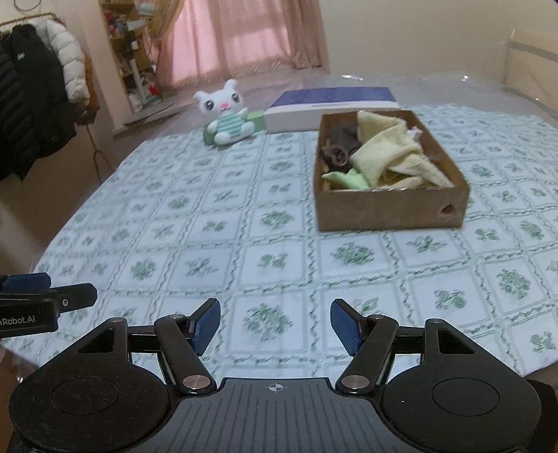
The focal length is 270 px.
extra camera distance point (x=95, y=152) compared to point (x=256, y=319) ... 116 cm
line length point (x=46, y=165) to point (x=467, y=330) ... 178 cm
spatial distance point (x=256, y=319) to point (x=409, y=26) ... 164 cm
